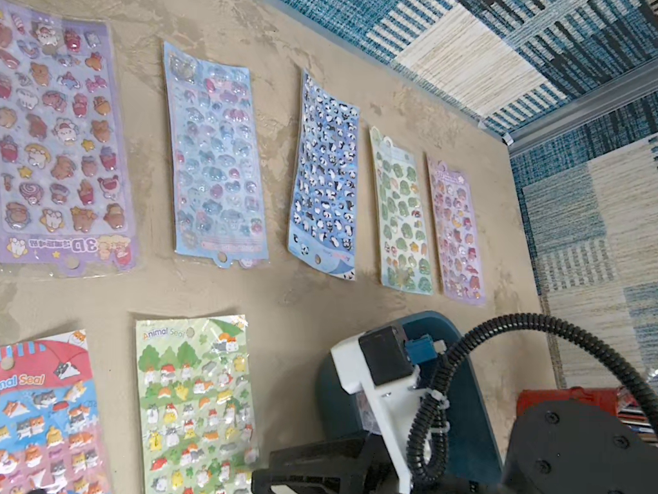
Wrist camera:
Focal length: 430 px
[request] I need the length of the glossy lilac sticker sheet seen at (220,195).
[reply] I'd put the glossy lilac sticker sheet seen at (220,195) at 7.7 inches.
